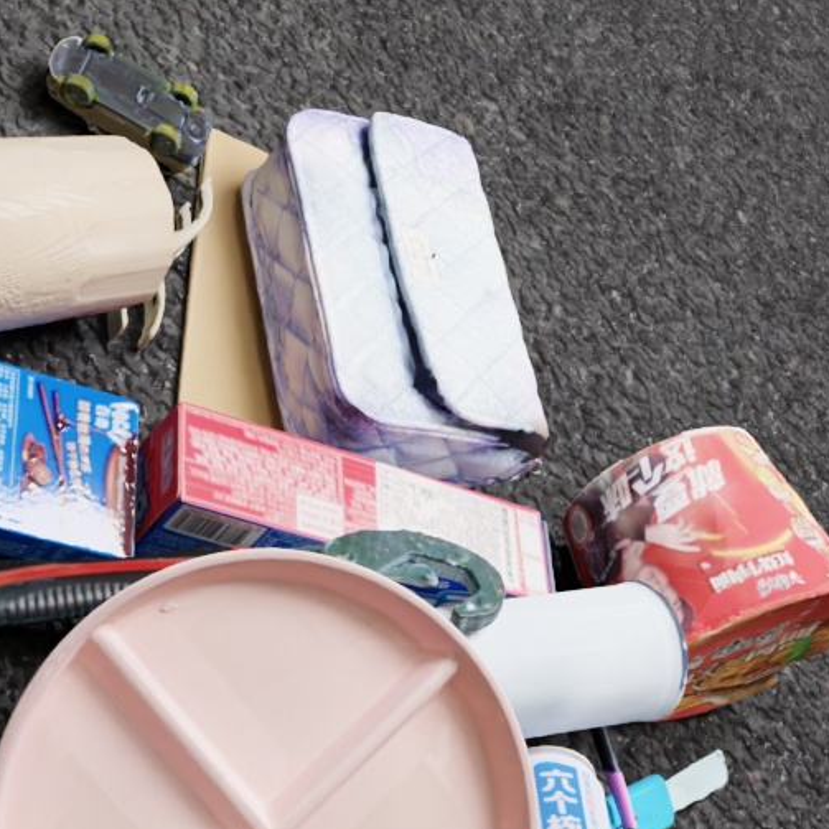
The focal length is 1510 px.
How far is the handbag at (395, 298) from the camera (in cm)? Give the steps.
Endpoints: (331, 110), (424, 475)
True size ≈ 19.3 cm
Size in pixels = √((424 − 331)² + (475 − 110)²) = 377 px
Distance = focal length × true size / size in pixels = 1510 × 19.3 / 377 = 77.3 cm
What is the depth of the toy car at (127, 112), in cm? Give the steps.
Endpoints: (50, 55), (206, 146)
True size ≈ 9.3 cm
Size in pixels = √((206 − 50)² + (146 − 55)²) = 181 px
Distance = focal length × true size / size in pixels = 1510 × 9.3 / 181 = 77.6 cm
